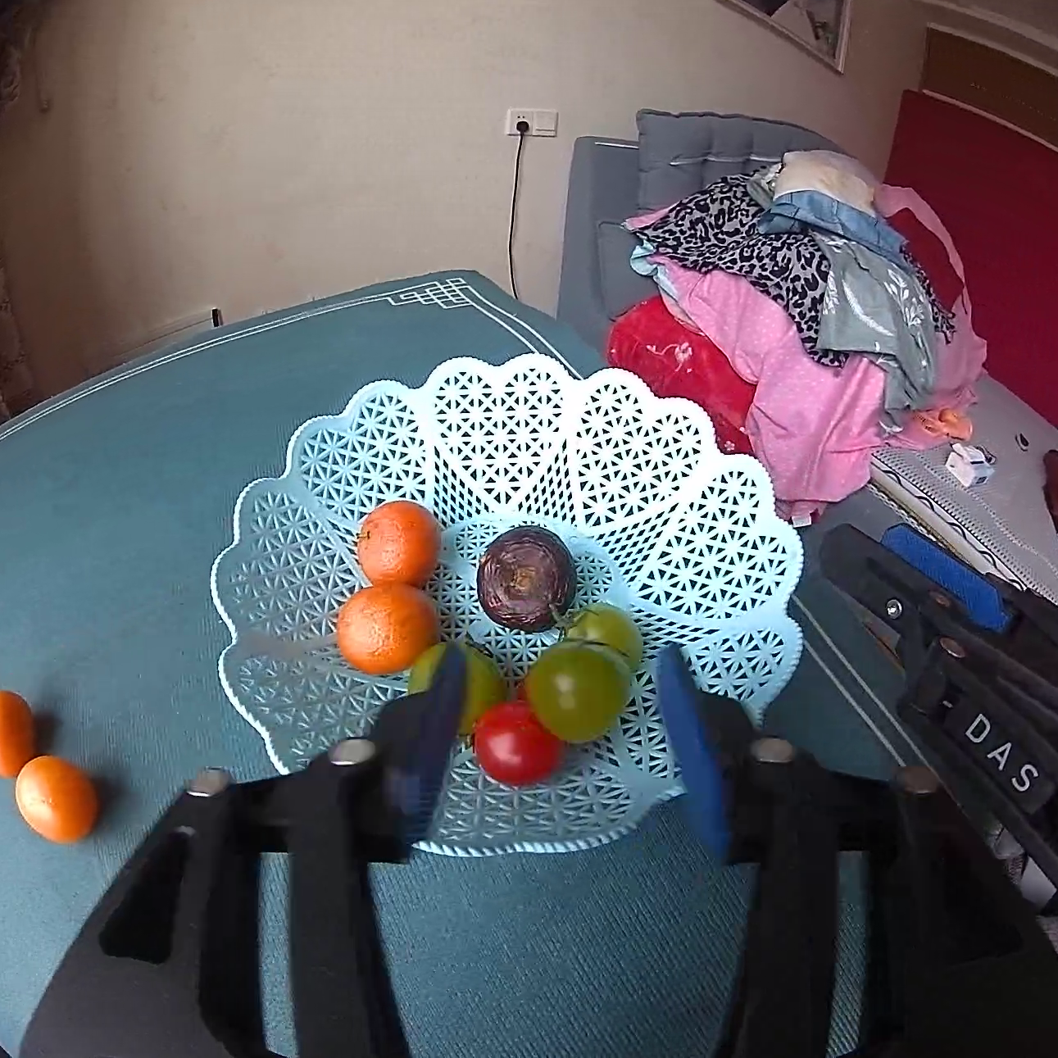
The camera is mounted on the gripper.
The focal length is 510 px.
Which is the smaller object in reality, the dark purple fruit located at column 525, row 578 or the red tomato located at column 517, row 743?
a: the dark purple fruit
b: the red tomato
b: the red tomato
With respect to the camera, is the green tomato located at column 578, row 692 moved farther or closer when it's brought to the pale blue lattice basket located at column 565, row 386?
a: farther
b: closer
a: farther
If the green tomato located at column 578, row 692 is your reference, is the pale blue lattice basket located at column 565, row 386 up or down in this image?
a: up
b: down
a: up
